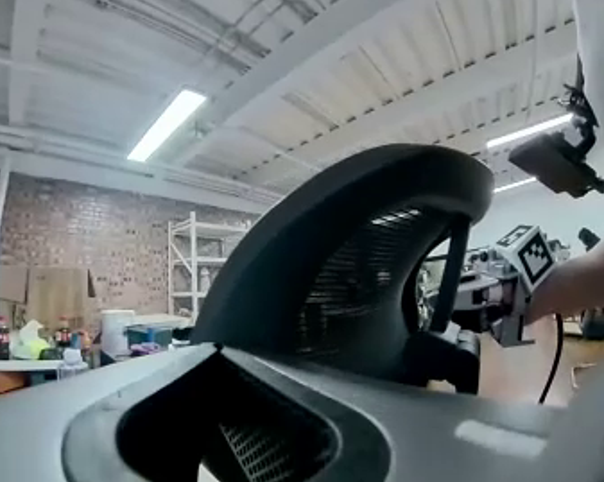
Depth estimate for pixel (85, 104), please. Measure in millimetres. 1947 millimetres
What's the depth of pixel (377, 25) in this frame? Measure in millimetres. 1619 millimetres
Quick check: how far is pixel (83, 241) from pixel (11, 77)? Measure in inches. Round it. 75 inches
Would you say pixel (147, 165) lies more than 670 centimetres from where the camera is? nope
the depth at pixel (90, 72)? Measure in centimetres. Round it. 161 centimetres
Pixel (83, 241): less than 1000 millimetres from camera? nope
